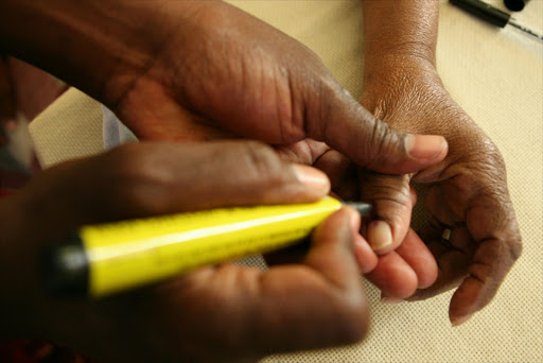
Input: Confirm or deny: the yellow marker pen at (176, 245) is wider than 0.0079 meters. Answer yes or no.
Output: Yes
